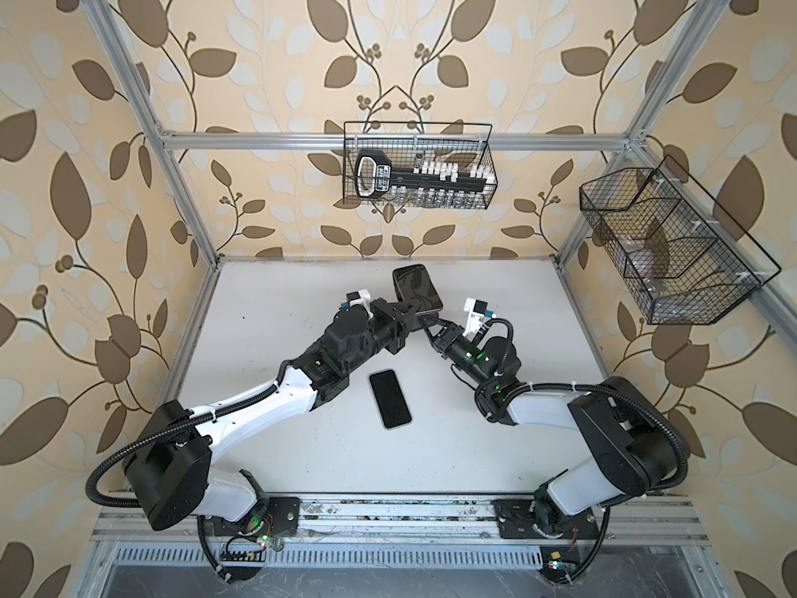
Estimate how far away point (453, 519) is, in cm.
76.2
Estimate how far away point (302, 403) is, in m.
0.549
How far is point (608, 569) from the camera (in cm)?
69.3
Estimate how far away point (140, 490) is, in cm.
44.1
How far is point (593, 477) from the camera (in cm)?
53.7
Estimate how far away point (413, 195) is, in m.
0.877
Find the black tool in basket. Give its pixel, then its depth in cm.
(375, 177), 85.3 cm
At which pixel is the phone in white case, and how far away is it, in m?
(391, 401), 0.901 m
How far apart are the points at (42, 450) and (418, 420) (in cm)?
73.0
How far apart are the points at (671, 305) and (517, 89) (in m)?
0.566
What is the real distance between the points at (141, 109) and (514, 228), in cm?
106.1
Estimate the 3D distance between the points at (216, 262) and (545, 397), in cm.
108.4
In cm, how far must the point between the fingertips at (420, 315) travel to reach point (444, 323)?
6.3
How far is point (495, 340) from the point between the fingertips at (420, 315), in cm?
19.1
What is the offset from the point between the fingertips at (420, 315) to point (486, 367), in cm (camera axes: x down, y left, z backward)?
9.0, -10.3, 14.5
